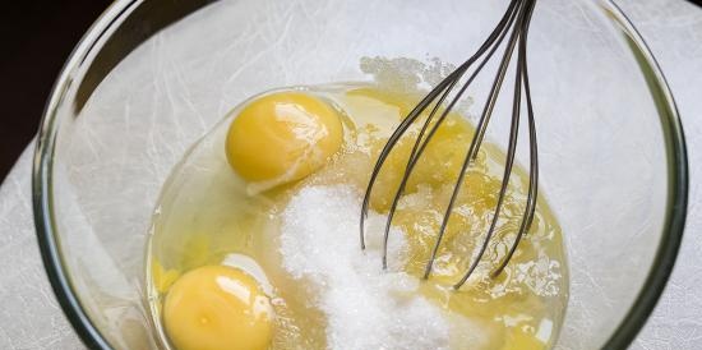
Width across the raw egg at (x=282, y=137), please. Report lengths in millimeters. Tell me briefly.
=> Measured across, the raw egg at (x=282, y=137) comes to 39 mm.
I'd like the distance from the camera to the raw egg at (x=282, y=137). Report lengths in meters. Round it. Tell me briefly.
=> The estimated depth of the raw egg at (x=282, y=137) from the camera is 0.45 m.
